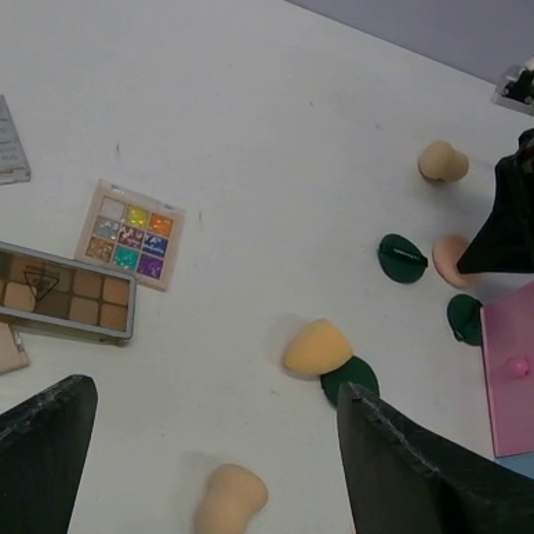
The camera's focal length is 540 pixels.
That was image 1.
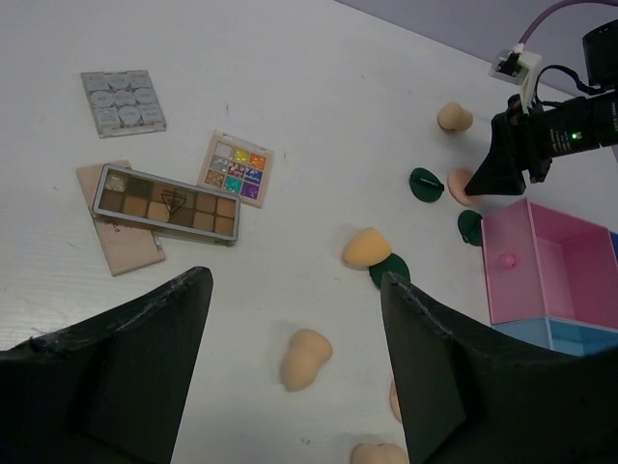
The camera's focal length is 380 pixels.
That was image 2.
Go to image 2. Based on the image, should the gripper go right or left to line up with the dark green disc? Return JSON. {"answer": "right"}
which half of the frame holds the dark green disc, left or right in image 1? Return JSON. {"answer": "right"}
